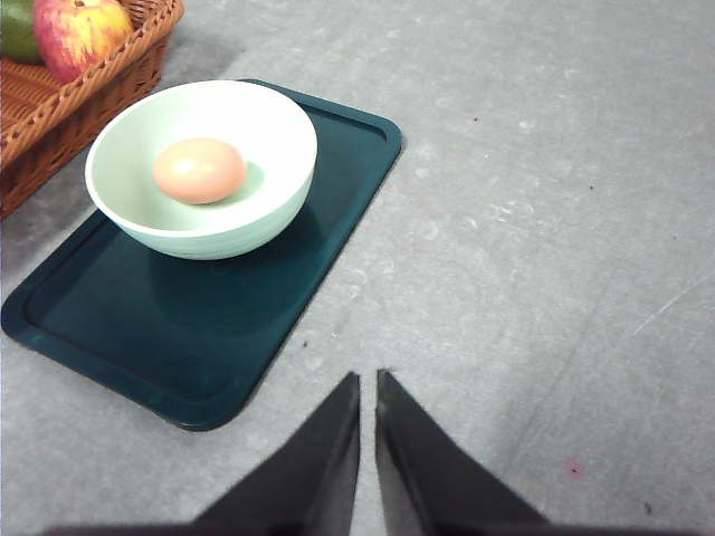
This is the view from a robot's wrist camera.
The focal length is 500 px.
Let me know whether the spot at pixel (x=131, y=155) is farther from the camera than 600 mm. no
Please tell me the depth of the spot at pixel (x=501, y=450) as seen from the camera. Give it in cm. 26.4 cm
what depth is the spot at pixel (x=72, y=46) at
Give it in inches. 14.3 in
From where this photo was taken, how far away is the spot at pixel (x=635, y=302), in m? 0.317 m
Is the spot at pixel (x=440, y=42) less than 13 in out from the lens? no
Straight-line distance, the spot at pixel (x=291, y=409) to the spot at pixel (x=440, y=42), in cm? 36.6 cm
